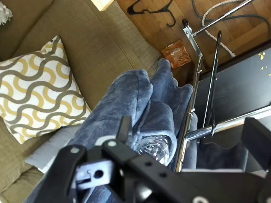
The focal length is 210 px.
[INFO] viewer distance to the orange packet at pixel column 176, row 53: 126.8 cm.
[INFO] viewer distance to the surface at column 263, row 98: 81.2 cm.
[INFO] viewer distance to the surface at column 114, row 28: 99.5 cm.
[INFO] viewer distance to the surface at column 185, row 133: 54.1 cm.
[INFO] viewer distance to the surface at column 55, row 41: 95.9 cm.
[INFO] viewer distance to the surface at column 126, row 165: 9.3 cm.
